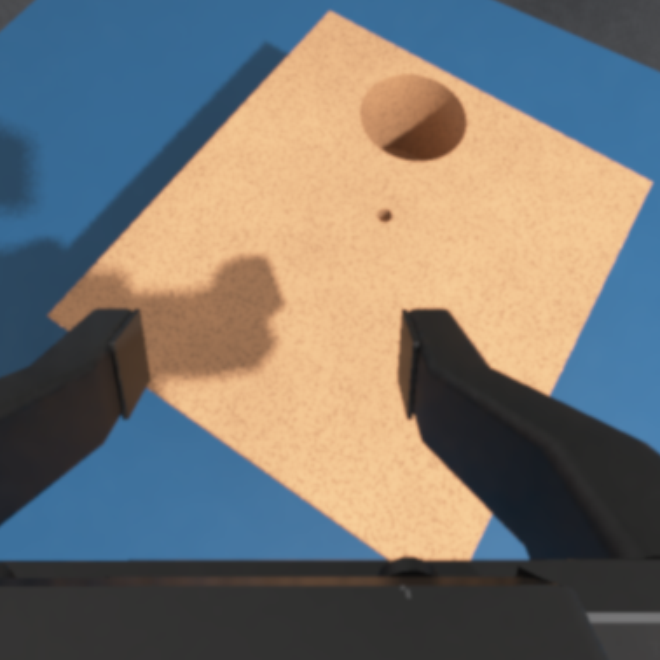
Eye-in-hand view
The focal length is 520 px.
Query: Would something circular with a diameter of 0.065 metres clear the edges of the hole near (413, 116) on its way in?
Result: No
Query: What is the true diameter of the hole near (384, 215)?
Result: 0.006 metres
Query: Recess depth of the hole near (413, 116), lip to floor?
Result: 0.052 metres
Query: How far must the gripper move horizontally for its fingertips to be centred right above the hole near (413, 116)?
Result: 0.130 metres
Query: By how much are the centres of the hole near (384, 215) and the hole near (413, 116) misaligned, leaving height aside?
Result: 0.050 metres
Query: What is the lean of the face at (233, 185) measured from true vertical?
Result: 90 deg
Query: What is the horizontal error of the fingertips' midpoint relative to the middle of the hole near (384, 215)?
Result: 0.081 metres
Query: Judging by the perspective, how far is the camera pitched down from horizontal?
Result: 72 deg
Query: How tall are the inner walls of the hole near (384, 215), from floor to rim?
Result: 0.007 metres
